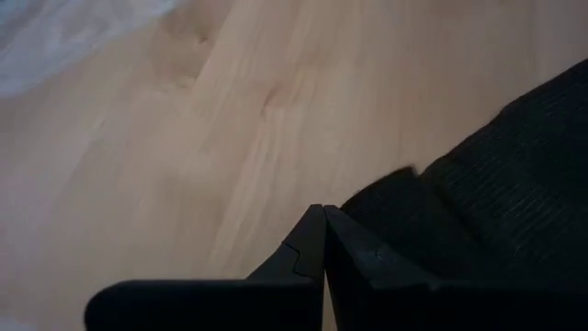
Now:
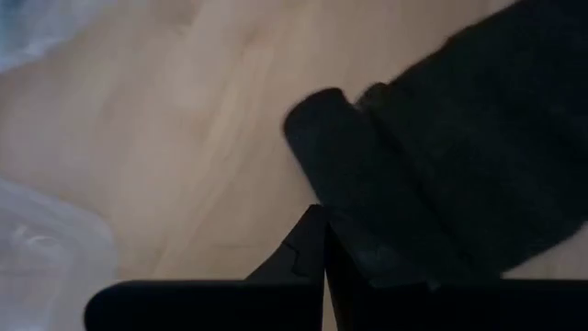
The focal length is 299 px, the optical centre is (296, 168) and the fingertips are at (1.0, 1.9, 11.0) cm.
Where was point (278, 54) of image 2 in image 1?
[308, 117]
